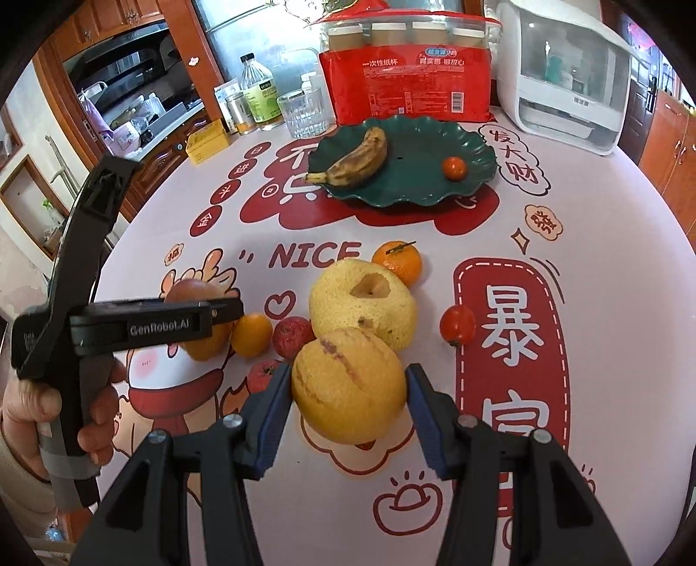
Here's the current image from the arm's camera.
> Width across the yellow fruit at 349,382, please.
47 millimeters
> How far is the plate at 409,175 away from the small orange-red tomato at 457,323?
199 millimeters
